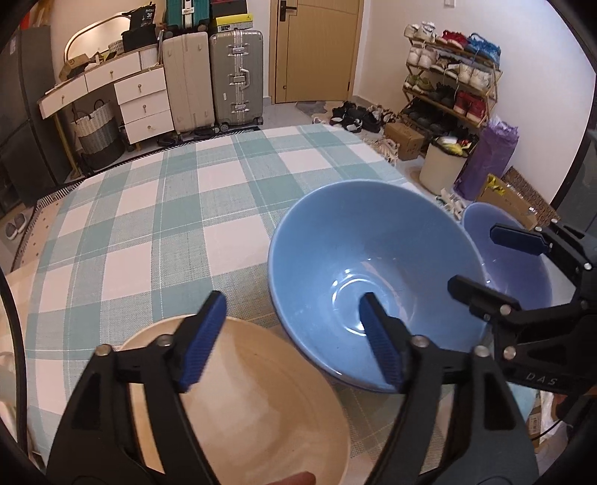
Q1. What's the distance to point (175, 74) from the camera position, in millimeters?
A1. Approximately 1276 mm

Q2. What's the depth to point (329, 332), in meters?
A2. Approximately 0.209 m

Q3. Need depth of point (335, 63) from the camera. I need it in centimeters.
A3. Approximately 218.3 cm

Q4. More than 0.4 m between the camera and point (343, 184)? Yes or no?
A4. No

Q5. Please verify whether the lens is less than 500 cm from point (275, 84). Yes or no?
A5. Yes

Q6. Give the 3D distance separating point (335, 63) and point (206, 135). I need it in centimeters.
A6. Approximately 180.0 cm

